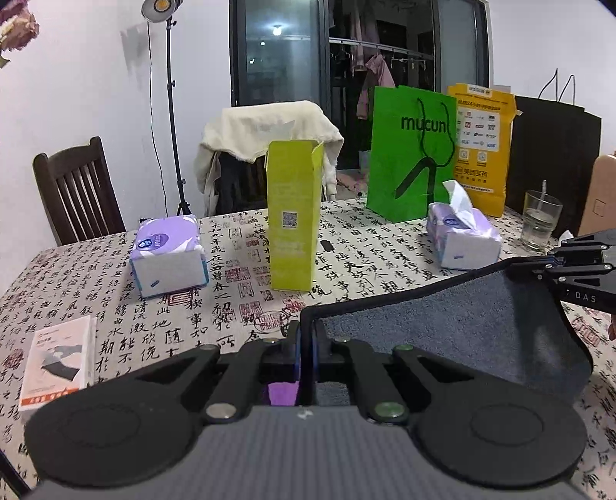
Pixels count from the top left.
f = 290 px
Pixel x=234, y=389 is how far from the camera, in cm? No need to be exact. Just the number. 7
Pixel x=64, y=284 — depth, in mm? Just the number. 366
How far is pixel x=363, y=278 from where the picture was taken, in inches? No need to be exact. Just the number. 15
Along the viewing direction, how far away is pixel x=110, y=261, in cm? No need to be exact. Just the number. 43
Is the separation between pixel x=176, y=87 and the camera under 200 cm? yes
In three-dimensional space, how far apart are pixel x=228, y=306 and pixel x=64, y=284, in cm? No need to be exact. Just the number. 33
